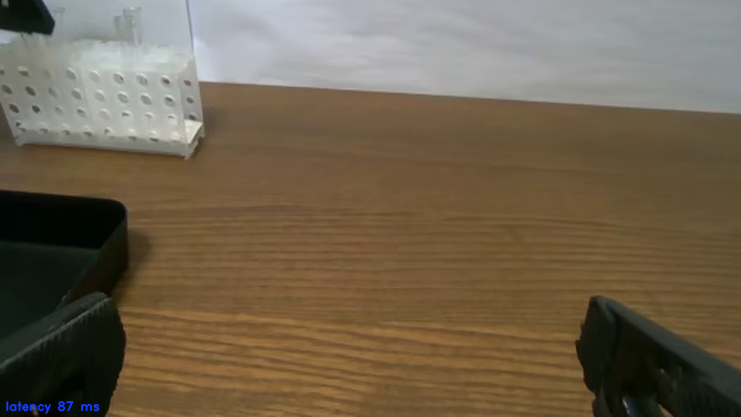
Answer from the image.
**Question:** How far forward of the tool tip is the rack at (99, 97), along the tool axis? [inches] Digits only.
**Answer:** 13.6

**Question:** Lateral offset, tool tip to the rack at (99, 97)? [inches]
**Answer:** left: 9.4

